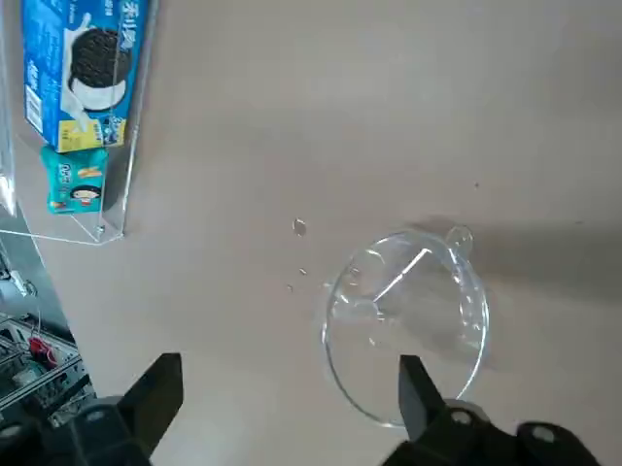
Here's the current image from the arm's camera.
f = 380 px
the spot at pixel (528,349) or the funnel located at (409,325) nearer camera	The spot at pixel (528,349).
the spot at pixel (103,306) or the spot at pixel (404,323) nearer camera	The spot at pixel (404,323).
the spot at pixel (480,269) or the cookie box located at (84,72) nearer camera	The spot at pixel (480,269).
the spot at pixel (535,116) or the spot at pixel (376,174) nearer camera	The spot at pixel (535,116).
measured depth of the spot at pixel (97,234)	19.0 inches.
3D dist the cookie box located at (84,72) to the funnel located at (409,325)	13.0 inches.
